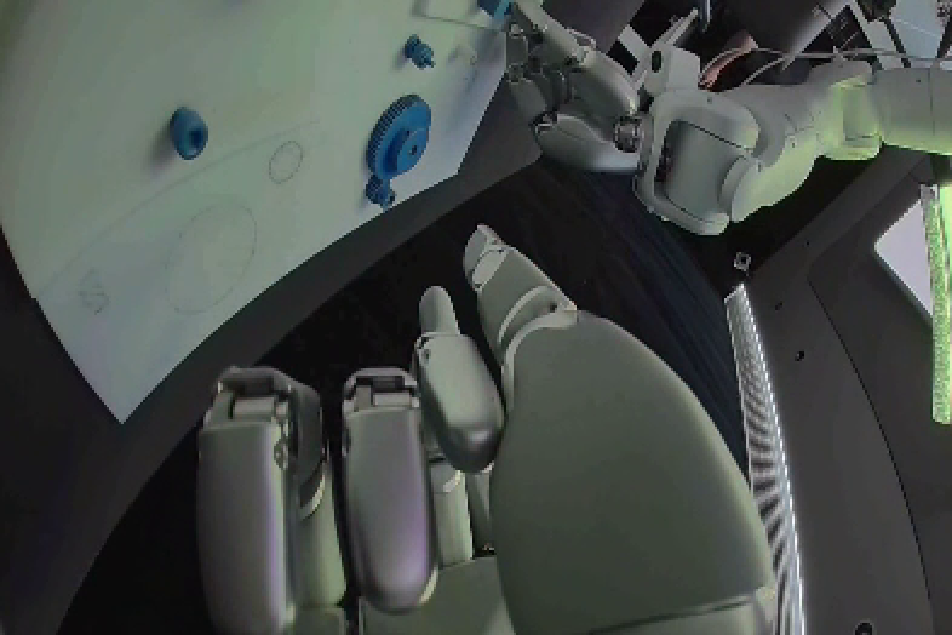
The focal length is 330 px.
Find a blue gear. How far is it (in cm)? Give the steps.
Pixel: (398, 139)
Edge pixels: (370, 197), (420, 98)
Apparent size = √((420 − 370)² + (197 − 98)²) = 111 px
Actual size ≈ 7.5 cm
Depth = focal length × actual size / apparent size = 330 × 7.5 / 111 = 22.3 cm
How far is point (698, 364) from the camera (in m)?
1.730
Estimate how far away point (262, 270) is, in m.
0.178
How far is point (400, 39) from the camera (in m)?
0.156
